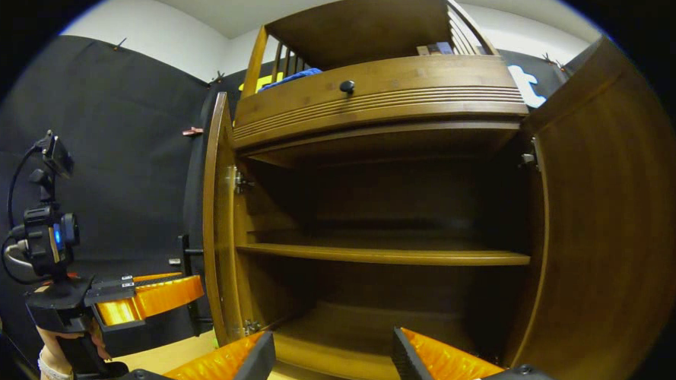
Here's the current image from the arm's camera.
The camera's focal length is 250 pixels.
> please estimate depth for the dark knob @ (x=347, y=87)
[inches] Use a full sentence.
The z-distance from the camera to the dark knob @ (x=347, y=87) is 15.2 in.
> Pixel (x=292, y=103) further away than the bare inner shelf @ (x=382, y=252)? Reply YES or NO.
YES.
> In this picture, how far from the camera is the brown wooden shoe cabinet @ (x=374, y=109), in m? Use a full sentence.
Measured from the camera, the brown wooden shoe cabinet @ (x=374, y=109) is 0.375 m away.
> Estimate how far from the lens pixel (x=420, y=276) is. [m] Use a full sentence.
Measured from the camera, pixel (x=420, y=276) is 0.628 m away.
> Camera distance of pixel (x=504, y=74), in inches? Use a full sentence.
From the viewpoint of this photo, pixel (x=504, y=74) is 11.6 in away.
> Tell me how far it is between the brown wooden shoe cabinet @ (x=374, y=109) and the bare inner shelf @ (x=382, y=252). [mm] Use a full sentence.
The vector from the brown wooden shoe cabinet @ (x=374, y=109) to the bare inner shelf @ (x=382, y=252) has a length of 261 mm.
